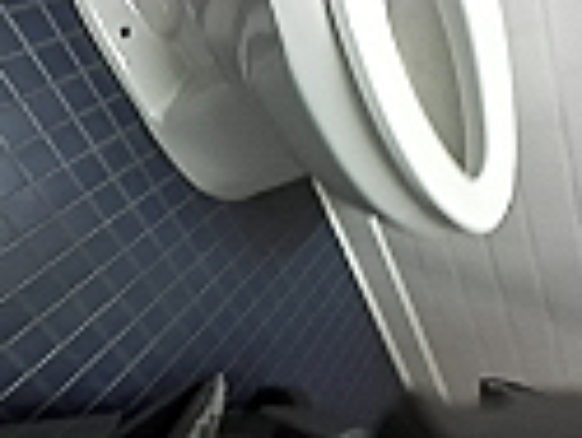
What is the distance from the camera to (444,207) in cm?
44.4

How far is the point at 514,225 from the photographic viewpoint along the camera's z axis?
2.615 ft

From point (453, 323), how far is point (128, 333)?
767mm

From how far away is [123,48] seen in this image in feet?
2.114

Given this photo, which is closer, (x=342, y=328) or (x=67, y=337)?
(x=67, y=337)

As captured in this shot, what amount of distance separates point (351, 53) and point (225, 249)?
512 mm

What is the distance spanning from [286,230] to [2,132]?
1.849ft

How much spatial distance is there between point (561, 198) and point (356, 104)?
507mm

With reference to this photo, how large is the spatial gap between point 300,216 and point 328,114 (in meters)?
0.569

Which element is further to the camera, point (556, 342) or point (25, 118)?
point (556, 342)

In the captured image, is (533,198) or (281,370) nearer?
(533,198)

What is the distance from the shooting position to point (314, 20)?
37.4 centimetres

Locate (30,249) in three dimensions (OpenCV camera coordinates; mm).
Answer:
(-359, 42, 555)

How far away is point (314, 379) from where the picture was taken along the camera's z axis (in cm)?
97.8

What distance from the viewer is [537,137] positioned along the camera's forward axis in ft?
2.261

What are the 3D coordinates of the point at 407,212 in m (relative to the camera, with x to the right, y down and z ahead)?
(0.126, -0.007, 0.463)

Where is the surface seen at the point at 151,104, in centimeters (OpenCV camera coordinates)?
(-22.9, -18.7, 67.8)

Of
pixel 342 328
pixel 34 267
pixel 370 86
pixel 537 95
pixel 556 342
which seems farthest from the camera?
pixel 342 328

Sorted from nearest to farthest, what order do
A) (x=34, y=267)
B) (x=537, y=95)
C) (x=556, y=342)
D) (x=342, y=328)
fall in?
(x=34, y=267), (x=537, y=95), (x=556, y=342), (x=342, y=328)

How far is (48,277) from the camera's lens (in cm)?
57.1

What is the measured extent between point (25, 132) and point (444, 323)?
3.203 ft

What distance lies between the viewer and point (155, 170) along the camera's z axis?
0.705m

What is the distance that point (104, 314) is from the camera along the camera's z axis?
62.4 centimetres
